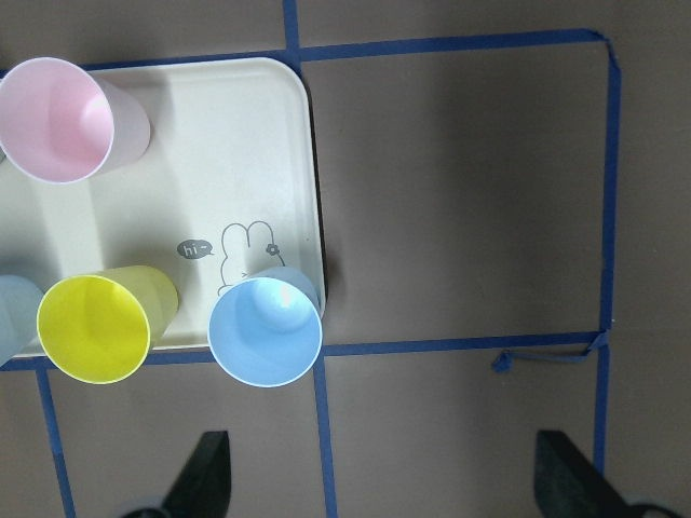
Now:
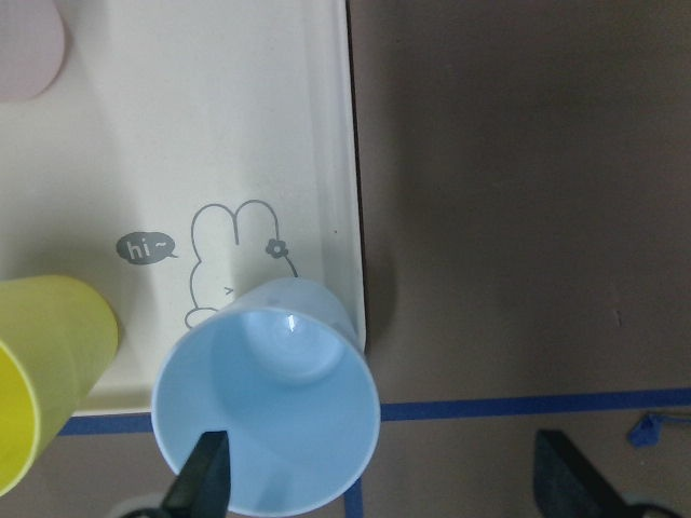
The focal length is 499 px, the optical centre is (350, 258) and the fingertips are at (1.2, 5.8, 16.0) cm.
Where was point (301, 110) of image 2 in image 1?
[285, 169]
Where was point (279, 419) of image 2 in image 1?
[274, 348]
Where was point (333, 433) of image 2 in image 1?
[303, 348]
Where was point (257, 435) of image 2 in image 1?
[263, 355]
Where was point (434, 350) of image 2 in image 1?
[369, 311]
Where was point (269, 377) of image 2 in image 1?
[269, 327]
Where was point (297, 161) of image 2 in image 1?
[283, 198]
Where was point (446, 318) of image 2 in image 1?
[376, 292]
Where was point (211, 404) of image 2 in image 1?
[236, 337]
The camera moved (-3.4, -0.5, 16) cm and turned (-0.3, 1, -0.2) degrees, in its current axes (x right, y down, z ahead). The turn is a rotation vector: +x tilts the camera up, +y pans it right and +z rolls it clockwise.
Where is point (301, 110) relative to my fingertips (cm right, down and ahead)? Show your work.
In image 1: (285, 169)
Lens distortion: small
Without the rotation = (285, 169) rotated by (0.3, -1, 0.2) degrees = (276, 166)
Disparity in y = 166 − 110 = 56 px
Pixels from centre = 166 − 258 = -92 px
Depth = (focal length × move down − pixels from centre × move ahead) ÷ disparity = (499 × (-0.5) − (-92) × 16) ÷ 56 = (-249.5 − (-1472)) ÷ 56 = 1222.5 ÷ 56 = 21.8 cm
Right of the camera = (x − centre x) × depth ÷ focal length = (301 − 350) × 21.8 ÷ 499 = -2.1 cm
Down from the camera = (y − centre y) × depth ÷ focal length = (110 − 258) × 21.8 ÷ 499 = -6.5 cm
Offset = (right, down, depth) − fingertips = (-2.1, -6.5, 21.8) − (1.2, 5.8, 16.0) = (-3.3, -12.3, 5.8) cm
Would the fingertips close on that exact spot? no
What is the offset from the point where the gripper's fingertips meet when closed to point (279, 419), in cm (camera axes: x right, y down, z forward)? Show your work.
In image 1: (274, 348)
Lens distortion: small
Without the rotation = (274, 348) rotated by (0.3, -1, 0.2) degrees = (265, 345)
Disparity in y = 345 − 419 = -74 px
Pixels from centre = 345 − 258 = 87 px
Depth = (focal length × move down − pixels from centre × move ahead) ÷ disparity = (499 × (-0.5) − 87 × 16) ÷ (-74) = (-249.5 − 1392) ÷ (-74) = -1641.5 ÷ (-74) = 22.2 cm
Right of the camera = (x − centre x) × depth ÷ focal length = (279 − 350) × 22.2 ÷ 499 = -3.2 cm
Down from the camera = (y − centre y) × depth ÷ focal length = (419 − 258) × 22.2 ÷ 499 = 7.2 cm
Offset = (right, down, depth) − fingertips = (-3.2, 7.2, 22.2) − (1.2, 5.8, 16.0) = (-4.4, 1.4, 6.2) cm
Would the fingertips close on that exact spot? no
